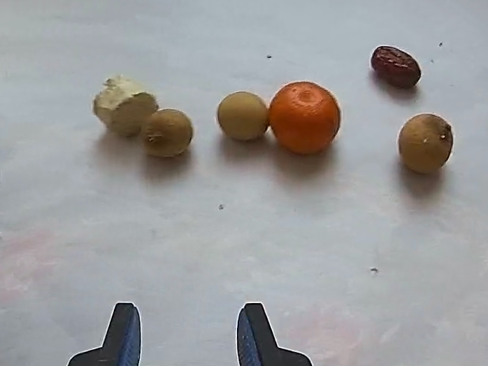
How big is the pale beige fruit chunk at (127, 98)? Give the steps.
True size: about 2.7 cm
Edges: (106, 126), (140, 84)
Size in pixels = sqrt((140 - 106)^2 + (126 - 84)^2) = 54 px
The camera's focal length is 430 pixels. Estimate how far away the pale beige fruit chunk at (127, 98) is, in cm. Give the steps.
Distance = focal length * true size / size in pixels = 430 * 2.7 / 54 = 21.5 cm
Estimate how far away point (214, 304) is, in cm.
17.3
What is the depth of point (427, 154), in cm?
16.5
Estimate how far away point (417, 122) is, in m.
0.169
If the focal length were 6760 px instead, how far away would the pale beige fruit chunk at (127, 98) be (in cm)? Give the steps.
Distance = focal length * true size / size in pixels = 6760 * 2.7 / 54 = 338.0 cm
